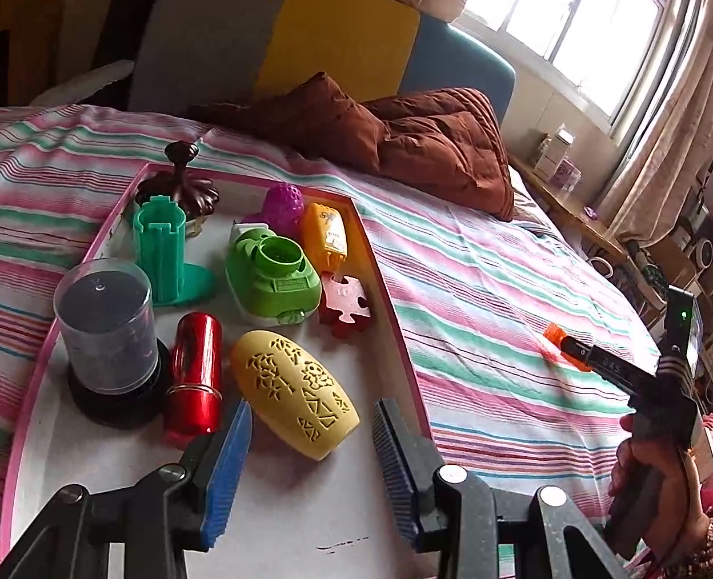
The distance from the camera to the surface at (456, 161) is 0.50 m.
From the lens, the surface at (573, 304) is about 0.49 m away.
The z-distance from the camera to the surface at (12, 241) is 0.17 m.
